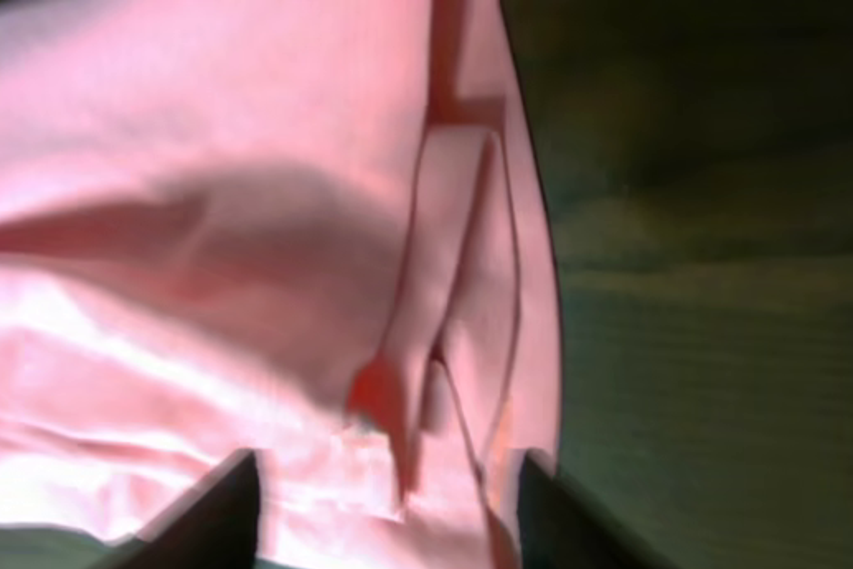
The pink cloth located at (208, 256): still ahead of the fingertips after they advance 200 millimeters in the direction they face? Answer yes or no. No.
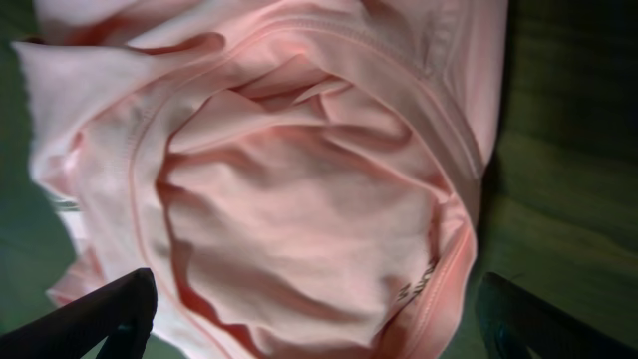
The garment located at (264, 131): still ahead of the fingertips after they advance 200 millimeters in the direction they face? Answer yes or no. No.
